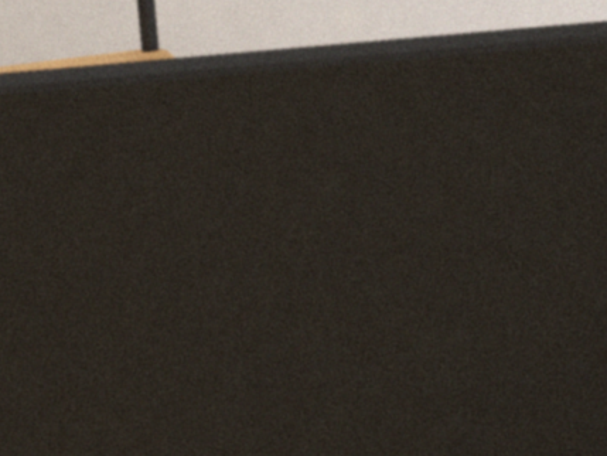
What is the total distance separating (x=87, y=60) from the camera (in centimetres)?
257.7

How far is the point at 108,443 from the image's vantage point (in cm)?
30.4

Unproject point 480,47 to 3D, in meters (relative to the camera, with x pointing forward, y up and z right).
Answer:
(0.278, 0.029, 0.029)

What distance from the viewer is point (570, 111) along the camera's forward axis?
11.17 inches

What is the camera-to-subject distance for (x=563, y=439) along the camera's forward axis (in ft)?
1.031

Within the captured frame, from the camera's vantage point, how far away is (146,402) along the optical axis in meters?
0.301

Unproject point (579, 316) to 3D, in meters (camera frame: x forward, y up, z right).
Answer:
(0.302, -0.016, 0.049)

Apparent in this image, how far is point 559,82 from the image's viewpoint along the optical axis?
0.923ft

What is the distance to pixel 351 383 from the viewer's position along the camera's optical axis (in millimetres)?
303

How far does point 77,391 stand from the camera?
29.8 cm

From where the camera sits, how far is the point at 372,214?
0.946 feet
